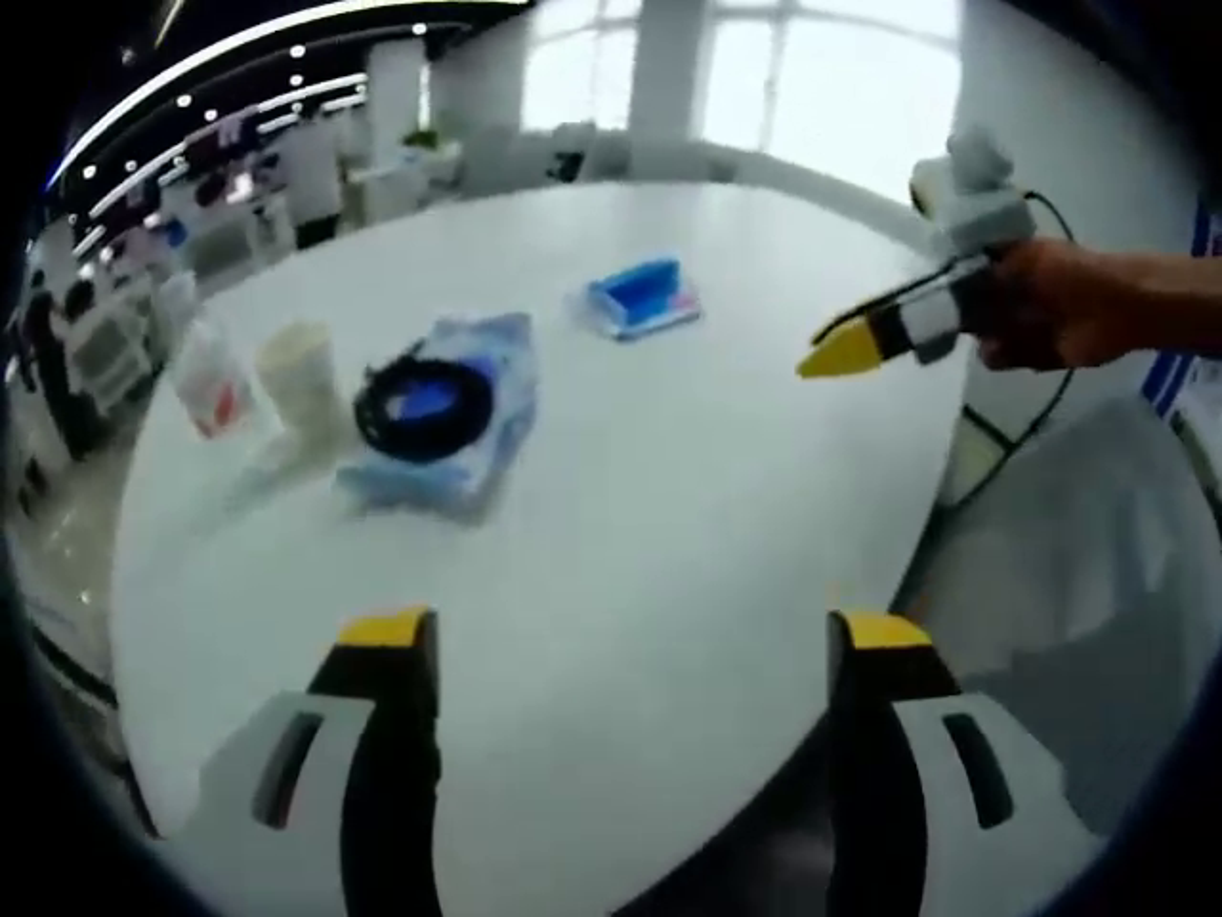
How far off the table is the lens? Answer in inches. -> 8.0 inches
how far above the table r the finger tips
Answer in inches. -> 3.1 inches
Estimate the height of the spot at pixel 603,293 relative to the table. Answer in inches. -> 1.3 inches
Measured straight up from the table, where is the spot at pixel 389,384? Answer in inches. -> 0.8 inches
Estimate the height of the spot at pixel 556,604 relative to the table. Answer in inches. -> 0.0 inches
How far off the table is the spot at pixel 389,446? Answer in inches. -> 0.6 inches
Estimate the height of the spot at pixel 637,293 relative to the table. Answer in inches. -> 0.9 inches
